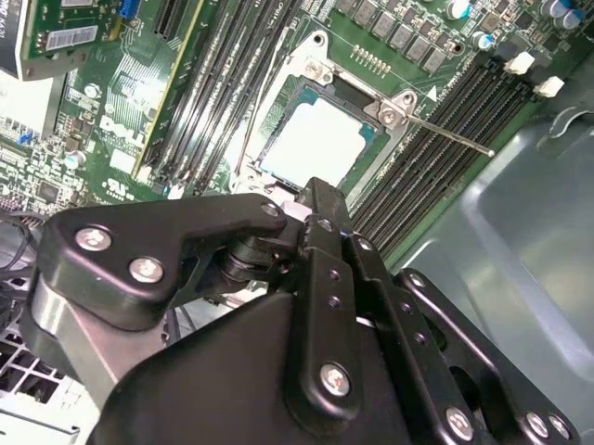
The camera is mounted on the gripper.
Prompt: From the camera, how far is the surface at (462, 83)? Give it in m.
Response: 0.188

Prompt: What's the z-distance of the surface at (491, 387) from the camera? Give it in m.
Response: 0.091

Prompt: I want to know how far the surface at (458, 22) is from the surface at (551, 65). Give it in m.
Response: 0.055

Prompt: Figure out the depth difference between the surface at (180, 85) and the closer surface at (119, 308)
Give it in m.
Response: 0.118

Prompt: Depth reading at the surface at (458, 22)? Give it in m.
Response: 0.178

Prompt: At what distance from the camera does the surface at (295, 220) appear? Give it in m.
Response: 0.127

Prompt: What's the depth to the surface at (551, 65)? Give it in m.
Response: 0.186

